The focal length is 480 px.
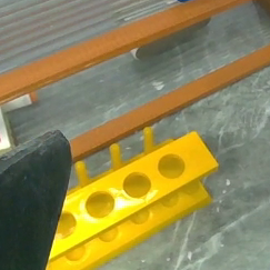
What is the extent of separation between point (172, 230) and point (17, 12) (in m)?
0.24

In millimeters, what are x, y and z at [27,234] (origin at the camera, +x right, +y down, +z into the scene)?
(-25, 24, 126)

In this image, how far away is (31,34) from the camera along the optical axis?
1.293ft

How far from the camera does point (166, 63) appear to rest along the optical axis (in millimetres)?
560

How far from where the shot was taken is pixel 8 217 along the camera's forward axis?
11.5cm

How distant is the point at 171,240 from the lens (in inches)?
18.42

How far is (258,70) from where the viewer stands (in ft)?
1.80

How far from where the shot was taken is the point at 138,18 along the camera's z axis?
404 mm

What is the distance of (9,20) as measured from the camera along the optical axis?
40.2 cm

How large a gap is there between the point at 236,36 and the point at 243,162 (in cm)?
16.8

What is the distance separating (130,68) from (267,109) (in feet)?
0.54

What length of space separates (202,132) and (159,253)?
13.4cm

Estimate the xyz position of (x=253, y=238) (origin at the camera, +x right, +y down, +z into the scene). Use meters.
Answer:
(0.116, 0.100, 0.464)

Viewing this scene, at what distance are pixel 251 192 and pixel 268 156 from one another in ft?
0.15

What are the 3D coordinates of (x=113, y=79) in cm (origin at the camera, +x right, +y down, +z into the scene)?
(-2.2, -6.3, 55.2)

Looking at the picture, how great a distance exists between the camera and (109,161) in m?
0.51

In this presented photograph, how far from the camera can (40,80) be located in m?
0.37

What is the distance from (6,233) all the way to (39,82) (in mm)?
265
